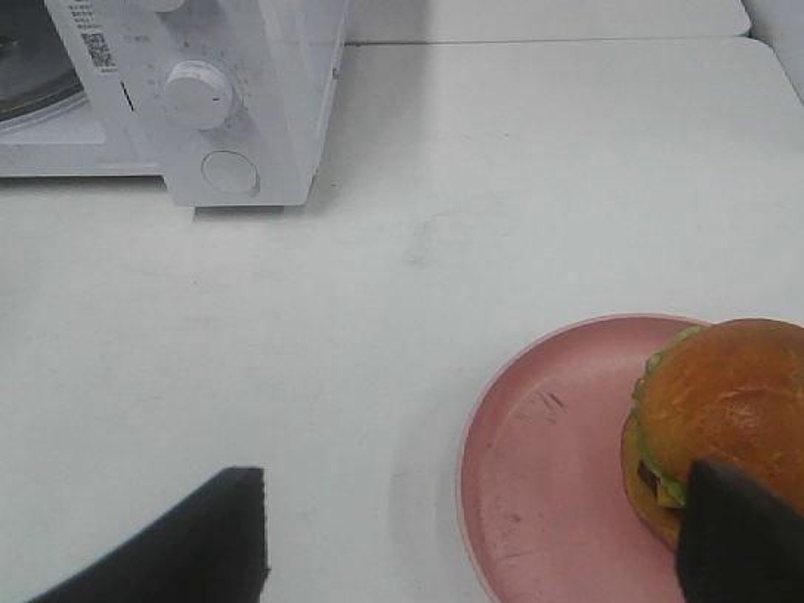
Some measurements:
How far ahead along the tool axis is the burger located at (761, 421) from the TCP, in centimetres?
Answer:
~16.1 cm
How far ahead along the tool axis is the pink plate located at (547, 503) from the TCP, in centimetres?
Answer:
~21.9 cm
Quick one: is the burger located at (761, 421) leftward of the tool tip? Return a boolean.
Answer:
False
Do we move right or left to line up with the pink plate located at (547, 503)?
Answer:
Right
